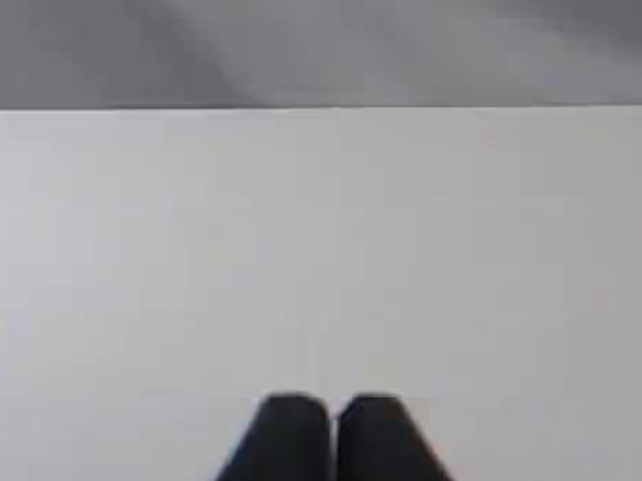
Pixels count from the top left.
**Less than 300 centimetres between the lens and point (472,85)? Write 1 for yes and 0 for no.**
1

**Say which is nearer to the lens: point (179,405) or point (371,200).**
Point (179,405)

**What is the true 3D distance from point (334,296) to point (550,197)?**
13.0 centimetres

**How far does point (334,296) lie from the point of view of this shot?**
51.7 centimetres

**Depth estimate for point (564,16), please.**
132.1 centimetres

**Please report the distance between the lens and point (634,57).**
134.7 centimetres

